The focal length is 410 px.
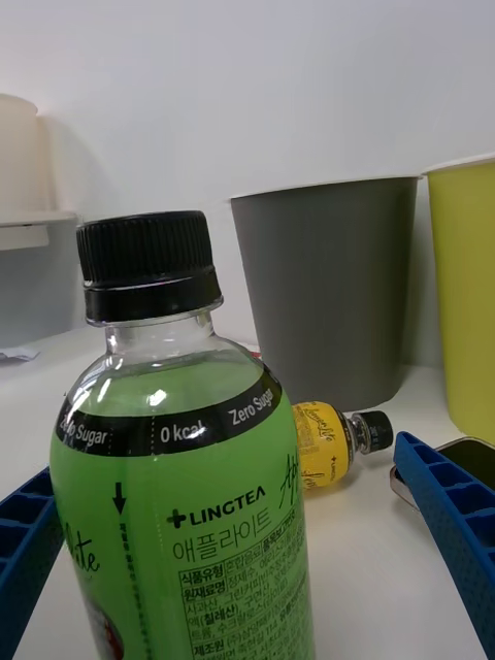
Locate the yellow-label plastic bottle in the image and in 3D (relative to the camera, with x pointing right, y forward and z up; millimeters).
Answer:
(321,452), at (54, 289, -87)

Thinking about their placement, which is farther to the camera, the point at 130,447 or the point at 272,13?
the point at 272,13

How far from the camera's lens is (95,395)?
11.0 centimetres

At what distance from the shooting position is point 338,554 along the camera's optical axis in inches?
9.90

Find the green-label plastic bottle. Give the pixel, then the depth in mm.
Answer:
(186, 484), 97 mm

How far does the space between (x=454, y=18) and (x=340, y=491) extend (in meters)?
0.460

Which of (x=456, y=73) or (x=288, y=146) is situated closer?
(x=456, y=73)

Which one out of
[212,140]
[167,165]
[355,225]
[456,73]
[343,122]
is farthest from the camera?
[167,165]

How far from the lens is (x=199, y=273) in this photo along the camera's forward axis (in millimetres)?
114

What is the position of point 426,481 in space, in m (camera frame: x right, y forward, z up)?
(0.054, 0.120, -0.045)

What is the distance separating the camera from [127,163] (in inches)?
29.91

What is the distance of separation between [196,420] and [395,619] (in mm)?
187

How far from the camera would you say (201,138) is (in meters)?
0.633

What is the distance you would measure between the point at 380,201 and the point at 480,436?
0.734 feet

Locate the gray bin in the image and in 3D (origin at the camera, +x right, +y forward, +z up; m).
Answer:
(329, 284), at (0.078, 0.381, 0.044)

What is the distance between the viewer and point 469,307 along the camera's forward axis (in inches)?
12.59

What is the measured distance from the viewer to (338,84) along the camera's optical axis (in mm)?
482

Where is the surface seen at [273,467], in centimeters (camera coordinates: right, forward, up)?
(0.8, 11.0, -3.7)

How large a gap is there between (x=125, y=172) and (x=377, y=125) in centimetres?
49.4

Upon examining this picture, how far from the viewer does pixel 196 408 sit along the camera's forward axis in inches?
4.12

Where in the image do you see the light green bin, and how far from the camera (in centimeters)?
[470,288], 31.3 centimeters
